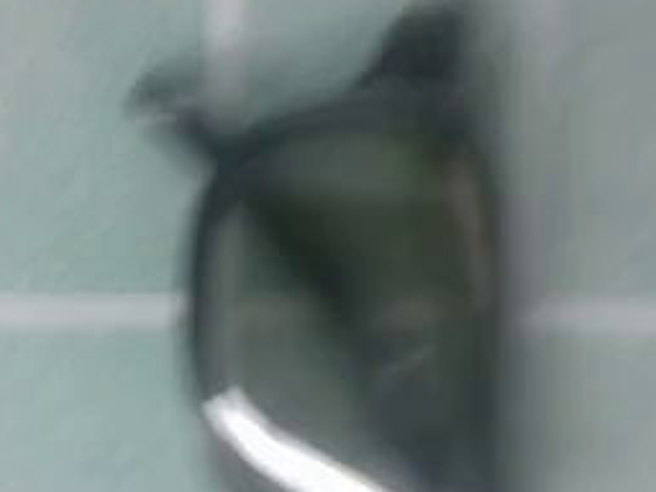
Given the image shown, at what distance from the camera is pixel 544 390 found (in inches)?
8.95

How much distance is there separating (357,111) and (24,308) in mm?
55

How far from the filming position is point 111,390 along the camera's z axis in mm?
224

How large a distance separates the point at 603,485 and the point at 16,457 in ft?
0.28

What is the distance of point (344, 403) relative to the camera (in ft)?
0.72

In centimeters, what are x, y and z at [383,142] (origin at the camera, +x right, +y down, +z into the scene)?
(0.7, -1.4, 21.2)

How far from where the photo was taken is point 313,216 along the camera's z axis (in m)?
0.21

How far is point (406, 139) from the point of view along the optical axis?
0.21 meters

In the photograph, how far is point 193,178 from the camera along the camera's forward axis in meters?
0.22

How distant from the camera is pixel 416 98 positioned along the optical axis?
0.21m

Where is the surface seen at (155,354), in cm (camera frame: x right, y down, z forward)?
(-2.5, 1.6, 22.4)

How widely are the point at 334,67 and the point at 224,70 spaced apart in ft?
0.05

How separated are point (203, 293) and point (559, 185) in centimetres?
5.2

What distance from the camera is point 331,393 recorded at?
22.0cm

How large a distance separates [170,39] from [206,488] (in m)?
0.07

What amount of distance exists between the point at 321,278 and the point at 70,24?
4.9cm

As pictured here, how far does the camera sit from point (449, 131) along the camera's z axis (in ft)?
0.71

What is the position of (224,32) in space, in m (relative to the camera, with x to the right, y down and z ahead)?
(-0.014, -0.029, 0.216)
